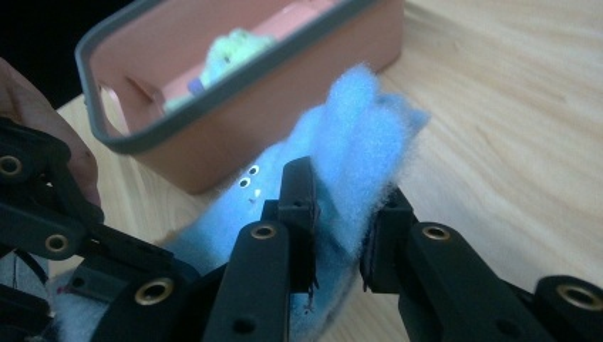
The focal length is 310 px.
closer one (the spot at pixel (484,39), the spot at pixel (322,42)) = spot at pixel (322,42)
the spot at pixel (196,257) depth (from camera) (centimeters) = 11
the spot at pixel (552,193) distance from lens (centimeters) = 19
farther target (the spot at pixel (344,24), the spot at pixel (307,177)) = spot at pixel (344,24)
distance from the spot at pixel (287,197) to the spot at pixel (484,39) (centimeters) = 28
